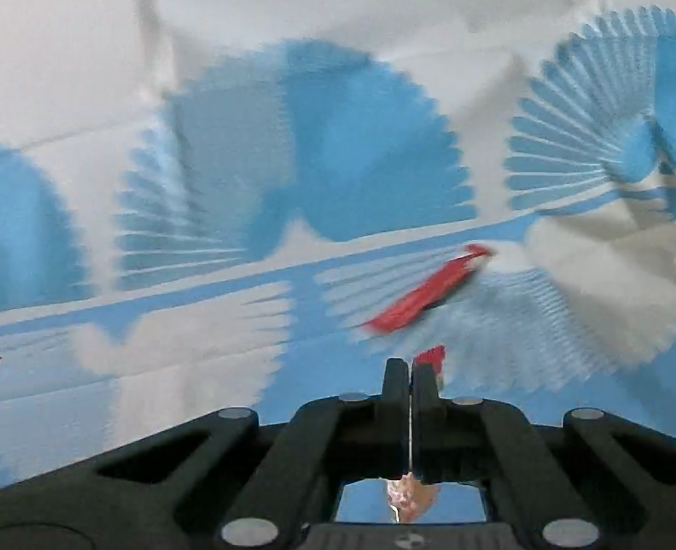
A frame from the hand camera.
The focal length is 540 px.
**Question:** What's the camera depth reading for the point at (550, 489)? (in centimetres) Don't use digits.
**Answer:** Six centimetres

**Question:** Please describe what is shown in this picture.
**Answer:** A robotic gripper is positioned above a patterned cloth on which a slim, brightly coloured object lies, with another object partly hidden behind the jaws.

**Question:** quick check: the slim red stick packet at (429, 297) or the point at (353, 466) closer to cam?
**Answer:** The point at (353, 466)

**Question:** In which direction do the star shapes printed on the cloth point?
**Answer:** The printed shapes on the cloth resemble fans rather than stars.

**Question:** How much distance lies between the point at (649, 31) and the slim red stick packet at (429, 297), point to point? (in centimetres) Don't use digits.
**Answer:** Twenty-eight centimetres

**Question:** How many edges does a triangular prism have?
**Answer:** Nine edges

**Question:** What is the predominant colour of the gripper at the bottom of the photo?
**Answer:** Black

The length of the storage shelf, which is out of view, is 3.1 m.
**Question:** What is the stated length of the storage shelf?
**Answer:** The stated length of the storage shelf is 3.1 m.

